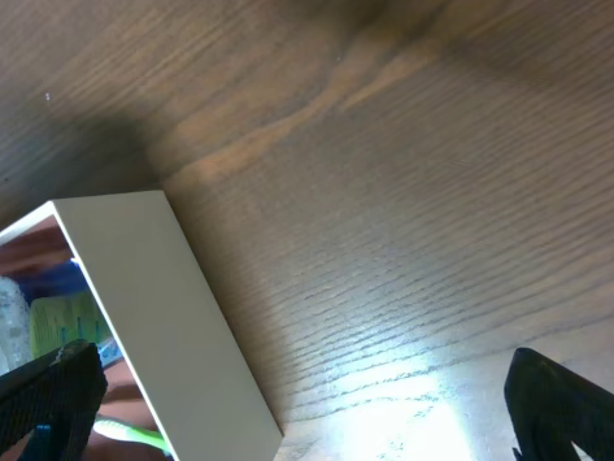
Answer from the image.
Measured from the fingertips, the toothbrush is 28 centimeters away.
